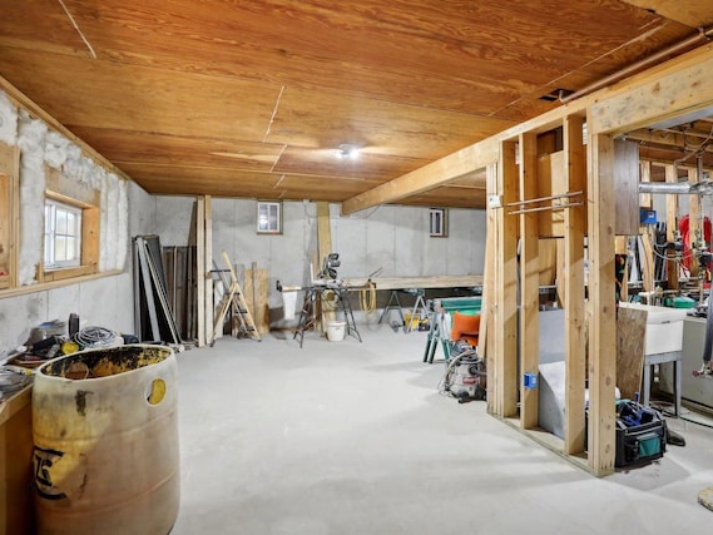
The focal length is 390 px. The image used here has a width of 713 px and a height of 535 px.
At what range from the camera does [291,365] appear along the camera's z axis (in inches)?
182

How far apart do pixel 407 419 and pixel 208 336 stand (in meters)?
3.67

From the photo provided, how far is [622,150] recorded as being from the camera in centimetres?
232

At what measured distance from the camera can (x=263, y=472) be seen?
90.5 inches

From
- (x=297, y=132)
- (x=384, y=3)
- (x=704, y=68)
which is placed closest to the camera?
(x=384, y=3)

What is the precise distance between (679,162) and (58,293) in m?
5.81

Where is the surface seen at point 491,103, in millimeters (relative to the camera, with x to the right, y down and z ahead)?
(858, -1040, 2492)

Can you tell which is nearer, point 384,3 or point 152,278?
point 384,3

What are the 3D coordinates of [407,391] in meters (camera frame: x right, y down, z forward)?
(0.48, 1.16, 3.69)

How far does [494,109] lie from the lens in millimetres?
2601

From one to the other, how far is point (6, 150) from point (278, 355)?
3547 mm

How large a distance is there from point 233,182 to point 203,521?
4109 millimetres

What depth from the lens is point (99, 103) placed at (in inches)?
96.7

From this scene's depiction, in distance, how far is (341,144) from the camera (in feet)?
11.1

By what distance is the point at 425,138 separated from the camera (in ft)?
10.5

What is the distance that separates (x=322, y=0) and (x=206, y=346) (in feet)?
16.6

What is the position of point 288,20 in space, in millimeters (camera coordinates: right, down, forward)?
(-271, -989, 1581)

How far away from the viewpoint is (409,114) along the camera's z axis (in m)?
2.69

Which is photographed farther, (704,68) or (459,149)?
(459,149)

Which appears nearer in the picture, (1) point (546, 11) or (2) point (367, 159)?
(1) point (546, 11)

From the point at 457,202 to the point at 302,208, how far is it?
9.26ft

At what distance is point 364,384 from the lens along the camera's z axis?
3.92 metres

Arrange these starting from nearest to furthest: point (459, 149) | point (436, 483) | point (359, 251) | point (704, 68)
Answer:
point (704, 68) → point (436, 483) → point (459, 149) → point (359, 251)
